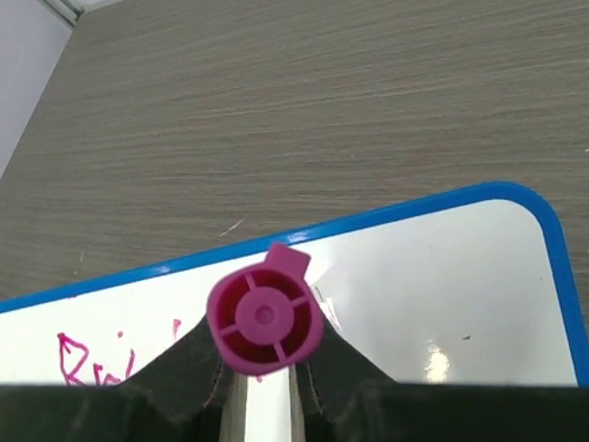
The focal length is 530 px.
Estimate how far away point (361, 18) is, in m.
0.446
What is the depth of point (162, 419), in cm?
4.2
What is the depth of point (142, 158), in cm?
53.0
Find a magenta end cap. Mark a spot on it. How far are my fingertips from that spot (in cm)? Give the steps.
Where the fingertips would meet: pixel (269, 301), depth: about 14.9 cm
Magenta end cap: pixel (266, 325), depth: about 8.1 cm
Ahead = object depth - fingertip depth = 8.1 - 14.9 = -6.8 cm
Right of the fingertips: about 0.1 cm
Down from the fingertips: about -0.4 cm
Distance = sqrt(ahead^2 + right^2 + down^2) = sqrt((-6.8)^2 + 0.1^2 + (-0.4)^2) = 6.8 cm
